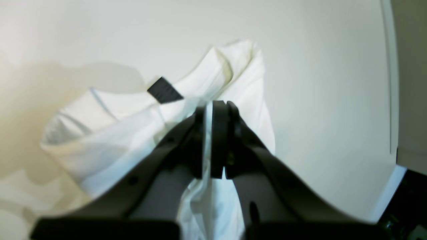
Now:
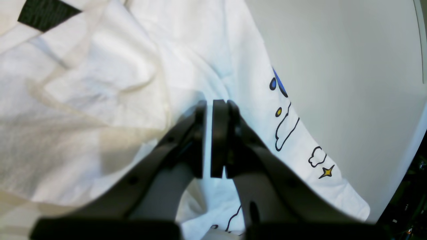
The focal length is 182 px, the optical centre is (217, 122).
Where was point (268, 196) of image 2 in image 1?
on the gripper
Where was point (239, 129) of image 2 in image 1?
on the gripper
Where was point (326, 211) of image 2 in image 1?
on the gripper
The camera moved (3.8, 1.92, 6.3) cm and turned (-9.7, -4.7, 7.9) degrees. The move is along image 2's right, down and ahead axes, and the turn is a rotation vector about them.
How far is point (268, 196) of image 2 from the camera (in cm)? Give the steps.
Match in image 1: it moves with the camera, so can't triangulate
Depth by eye ≈ 6.6 cm
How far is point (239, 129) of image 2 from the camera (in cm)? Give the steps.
Match in image 1: it moves with the camera, so can't triangulate
Depth by eye ≈ 9.5 cm
